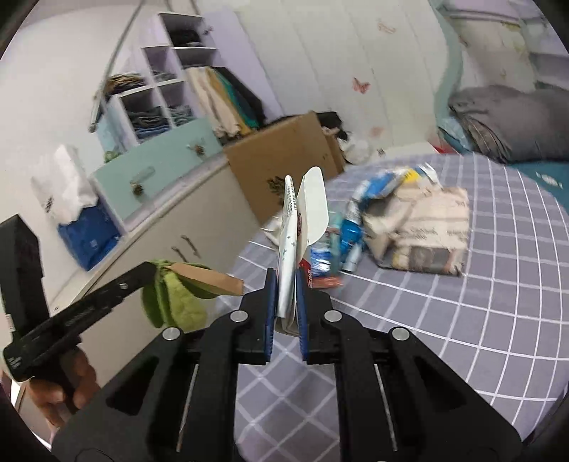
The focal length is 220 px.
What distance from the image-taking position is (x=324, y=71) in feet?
4.21

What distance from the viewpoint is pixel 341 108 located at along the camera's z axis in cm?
141.2

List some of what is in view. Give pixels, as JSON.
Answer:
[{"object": "checked bed", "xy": [462, 320]}, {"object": "green bag", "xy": [177, 299]}, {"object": "flattened white carton", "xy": [290, 227]}]

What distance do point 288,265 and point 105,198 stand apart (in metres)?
0.88

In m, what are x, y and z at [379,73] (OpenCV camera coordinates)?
(0.642, -1.000, 1.161)

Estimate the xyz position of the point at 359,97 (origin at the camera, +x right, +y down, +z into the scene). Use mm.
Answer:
(520, -859, 1318)

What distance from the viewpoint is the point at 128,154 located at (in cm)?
72.6

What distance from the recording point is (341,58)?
3.880ft

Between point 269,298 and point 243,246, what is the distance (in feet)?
3.62

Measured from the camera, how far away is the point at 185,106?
3.627 feet

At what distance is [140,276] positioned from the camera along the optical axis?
153mm

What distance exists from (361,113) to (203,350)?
165.1 cm

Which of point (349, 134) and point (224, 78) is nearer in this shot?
point (224, 78)

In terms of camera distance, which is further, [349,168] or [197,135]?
[349,168]

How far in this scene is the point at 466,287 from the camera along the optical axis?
0.16 m

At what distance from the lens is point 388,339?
2.57 inches

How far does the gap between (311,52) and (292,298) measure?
5.446 feet

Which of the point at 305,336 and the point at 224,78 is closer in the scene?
the point at 305,336
